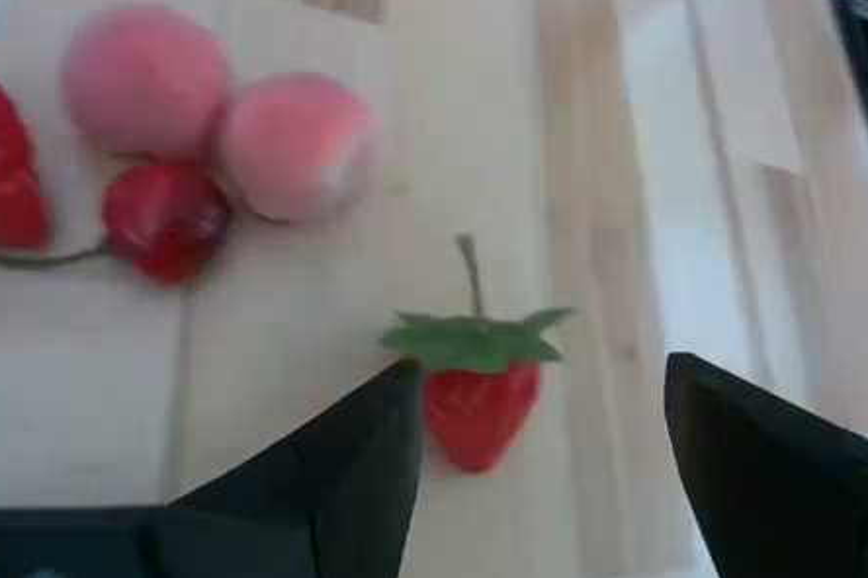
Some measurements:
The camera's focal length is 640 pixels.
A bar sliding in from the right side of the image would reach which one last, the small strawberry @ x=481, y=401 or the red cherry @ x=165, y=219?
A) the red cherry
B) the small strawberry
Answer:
A
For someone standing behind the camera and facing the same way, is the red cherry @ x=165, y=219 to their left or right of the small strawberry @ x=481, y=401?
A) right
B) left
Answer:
B
